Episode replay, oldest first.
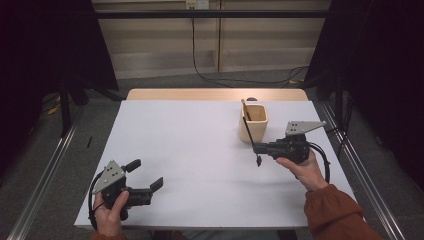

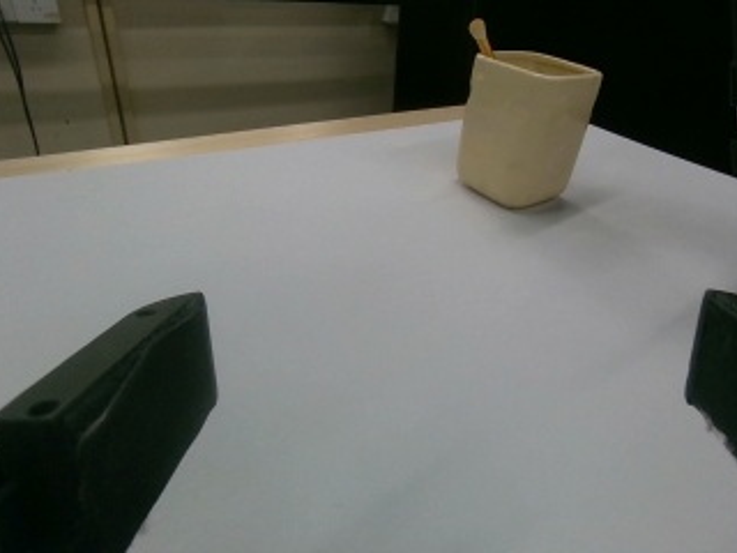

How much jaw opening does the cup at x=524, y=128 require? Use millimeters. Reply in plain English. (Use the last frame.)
Maybe 98 mm.
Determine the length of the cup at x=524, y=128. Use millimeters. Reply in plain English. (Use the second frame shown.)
I'd put the cup at x=524, y=128 at 139 mm.
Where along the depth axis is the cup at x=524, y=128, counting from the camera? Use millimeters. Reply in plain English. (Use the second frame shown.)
Roughly 380 mm from the viewpoint.
